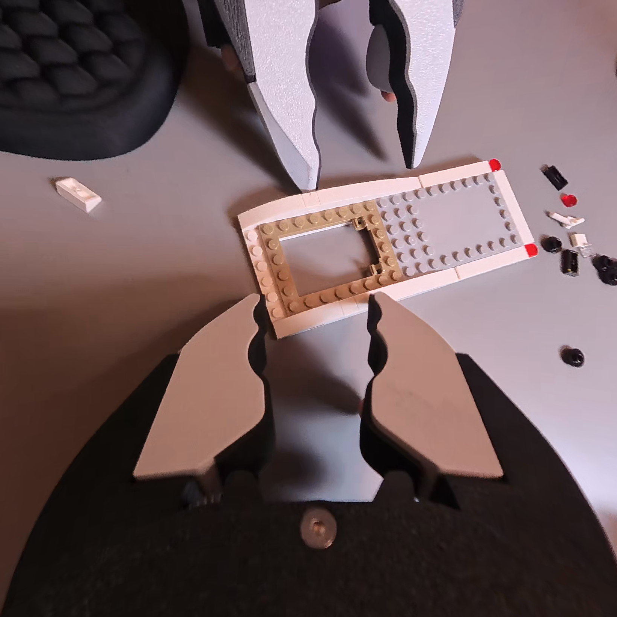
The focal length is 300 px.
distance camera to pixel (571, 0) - 23.9 cm.
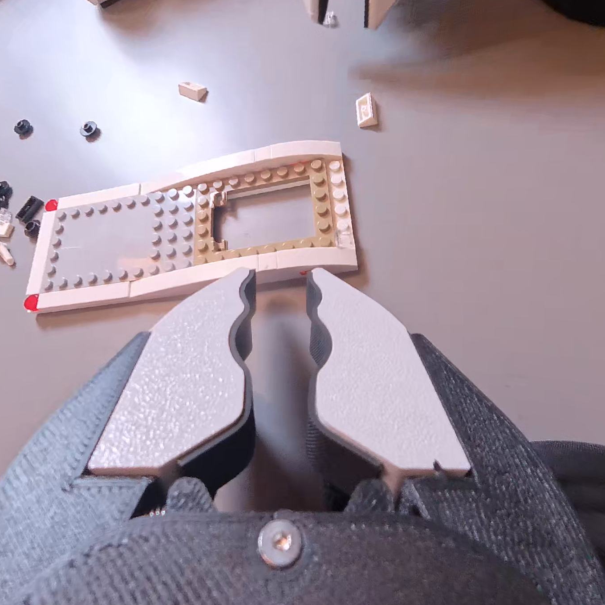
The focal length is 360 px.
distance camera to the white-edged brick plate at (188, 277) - 15.8 cm.
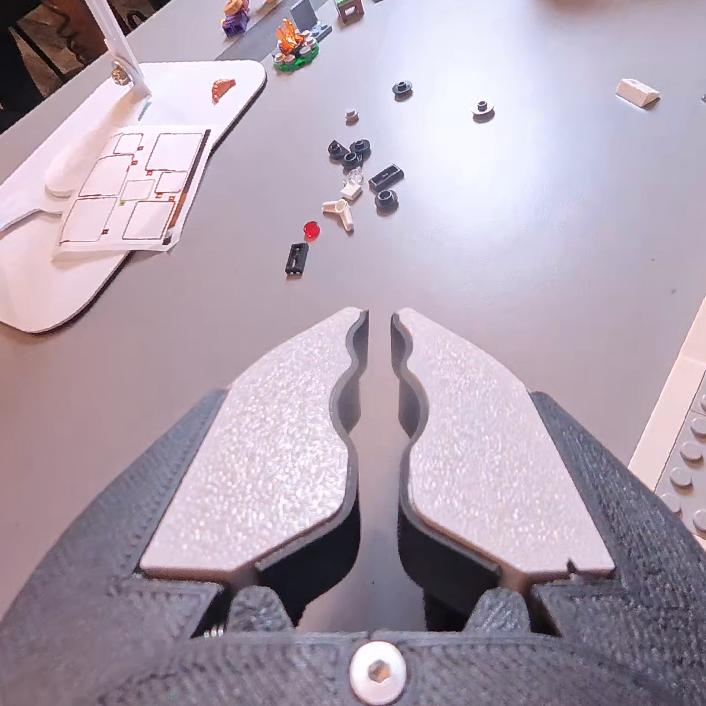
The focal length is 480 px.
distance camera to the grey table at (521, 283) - 17.7 cm.
